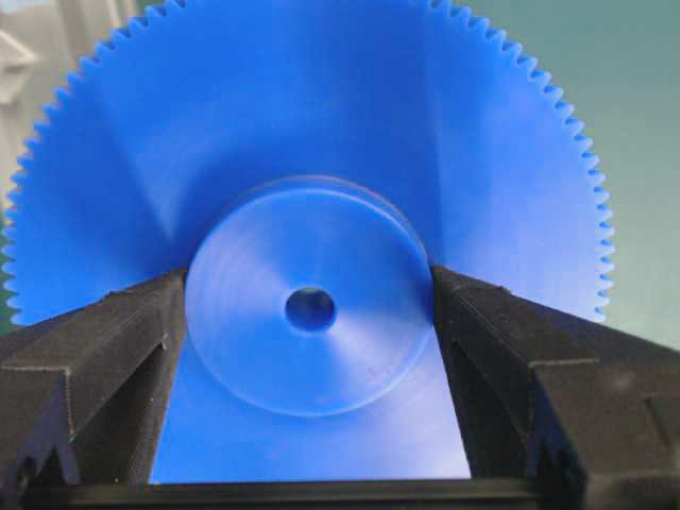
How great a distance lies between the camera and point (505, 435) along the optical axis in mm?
126

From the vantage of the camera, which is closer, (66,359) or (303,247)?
(66,359)

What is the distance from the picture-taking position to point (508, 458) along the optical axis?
12.2 cm

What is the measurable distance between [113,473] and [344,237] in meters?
0.073

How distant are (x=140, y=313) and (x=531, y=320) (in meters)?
0.074

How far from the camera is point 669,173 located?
278 mm

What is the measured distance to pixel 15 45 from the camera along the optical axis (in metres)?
0.236

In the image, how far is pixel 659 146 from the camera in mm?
274

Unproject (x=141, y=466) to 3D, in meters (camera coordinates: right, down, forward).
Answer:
(-0.037, 0.044, 0.136)

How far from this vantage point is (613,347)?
10.4cm

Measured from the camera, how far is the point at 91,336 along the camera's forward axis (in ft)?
0.382

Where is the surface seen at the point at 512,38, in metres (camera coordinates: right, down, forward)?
(0.072, -0.082, 0.261)

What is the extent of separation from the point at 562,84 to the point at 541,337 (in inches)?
7.27

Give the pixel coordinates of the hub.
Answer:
(308, 308)

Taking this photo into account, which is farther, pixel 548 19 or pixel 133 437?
pixel 548 19

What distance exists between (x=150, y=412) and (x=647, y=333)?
0.244 meters

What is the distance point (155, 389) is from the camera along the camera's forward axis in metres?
0.143

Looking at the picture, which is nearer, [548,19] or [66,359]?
[66,359]
